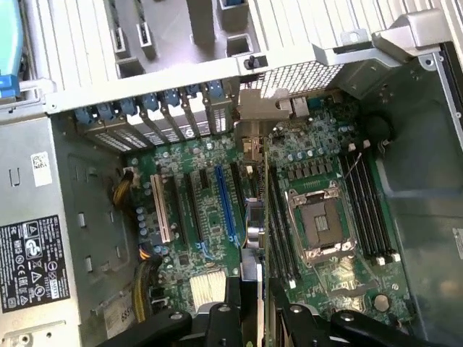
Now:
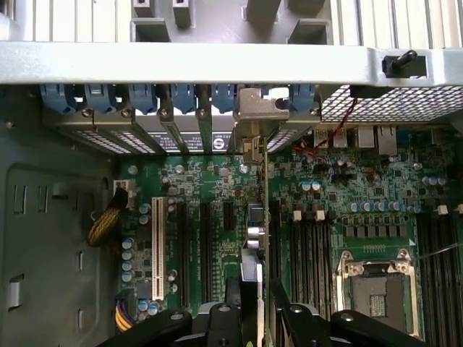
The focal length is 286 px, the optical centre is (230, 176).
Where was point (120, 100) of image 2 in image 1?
[117, 111]
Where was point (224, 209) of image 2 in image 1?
[201, 174]
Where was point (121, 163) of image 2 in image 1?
[126, 158]
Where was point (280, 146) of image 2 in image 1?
[225, 124]
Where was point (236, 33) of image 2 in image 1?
[189, 54]
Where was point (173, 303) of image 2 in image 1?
[178, 246]
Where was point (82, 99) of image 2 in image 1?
[96, 115]
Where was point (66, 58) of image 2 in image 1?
[88, 94]
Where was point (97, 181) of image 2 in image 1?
[112, 169]
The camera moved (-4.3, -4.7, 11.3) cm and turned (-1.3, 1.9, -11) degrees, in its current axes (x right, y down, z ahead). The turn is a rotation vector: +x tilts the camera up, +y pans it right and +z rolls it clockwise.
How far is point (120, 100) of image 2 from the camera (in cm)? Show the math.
Match in image 1: (117, 111)
Lens distortion: small
With the camera's turn undone = (117, 111) rotated by (1.3, -1.9, 11) degrees = (121, 82)
Disparity in y = 82 - 100 = -18 px
Pixels from centre = 82 - 176 = -94 px
Depth = (focal length · move down - pixels from centre · move ahead) / disparity = (286 · (-4.7) - (-94) · 11.3) / (-18) = (-1344.2 - (-1062.2)) / (-18) = -282 / (-18) = 15.7 cm
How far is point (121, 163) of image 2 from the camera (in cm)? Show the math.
Match in image 1: (126, 158)
Lens distortion: small
With the camera's turn undone = (126, 158) rotated by (1.3, -1.9, 11) degrees = (121, 131)
Disparity in y = 131 - 163 = -32 px
Pixels from centre = 131 - 176 = -45 px
Depth = (focal length · move down - pixels from centre · move ahead) / disparity = (286 · (-4.7) - (-45) · 11.3) / (-32) = (-1344.2 - (-508.5)) / (-32) = -835.7 / (-32) = 26.1 cm
